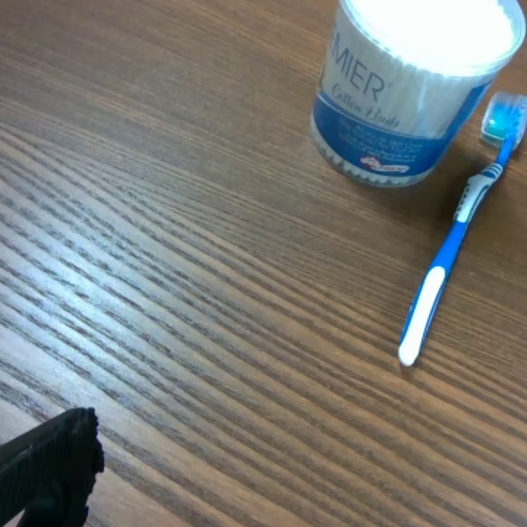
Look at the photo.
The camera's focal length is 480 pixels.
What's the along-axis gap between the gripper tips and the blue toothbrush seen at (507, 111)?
22.3cm
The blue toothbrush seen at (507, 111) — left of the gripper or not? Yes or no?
no
